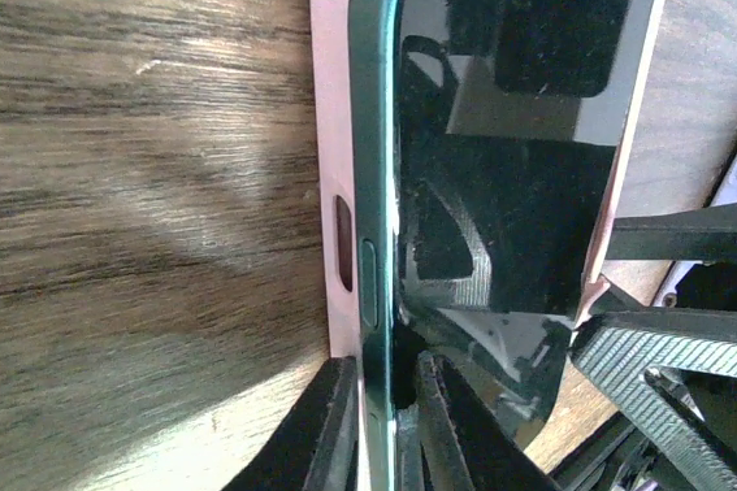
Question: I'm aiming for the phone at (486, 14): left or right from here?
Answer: right

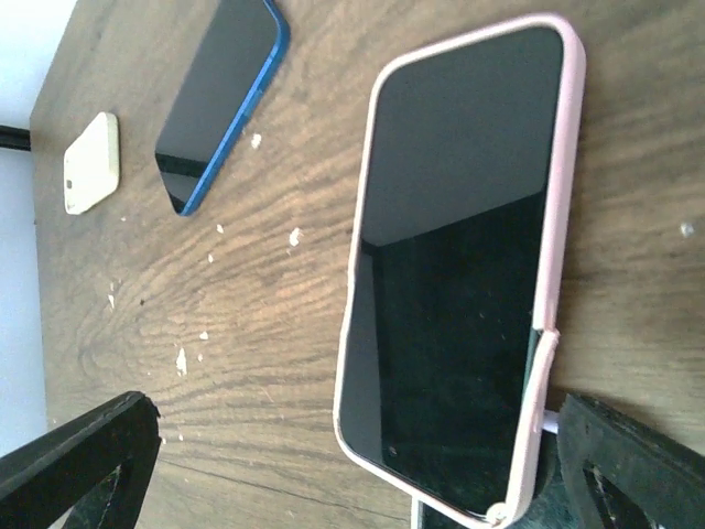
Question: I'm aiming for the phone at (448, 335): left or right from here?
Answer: right

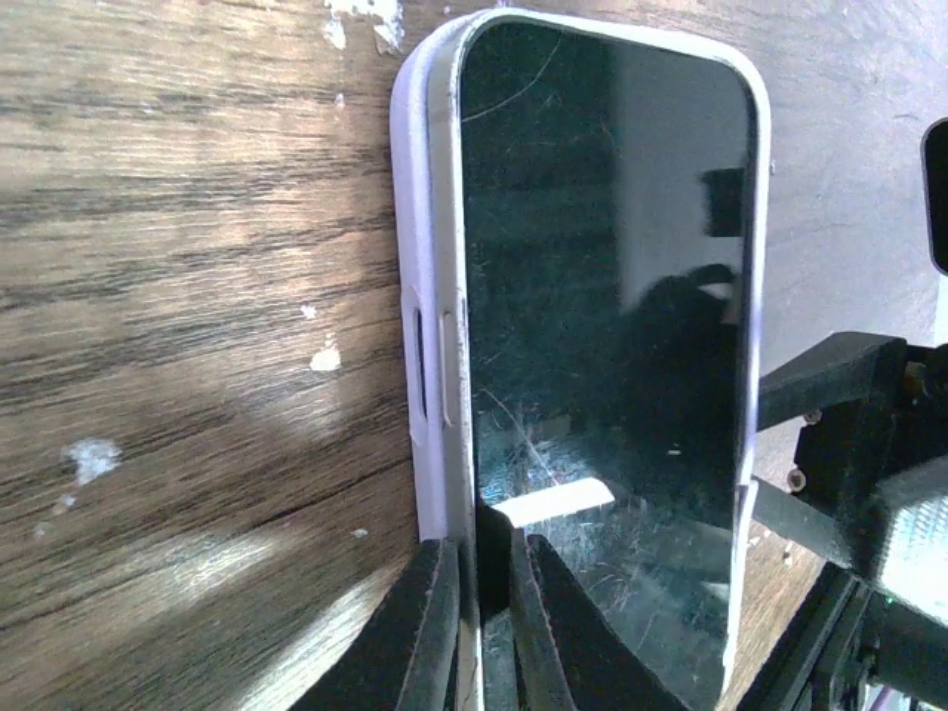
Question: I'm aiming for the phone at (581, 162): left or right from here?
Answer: right

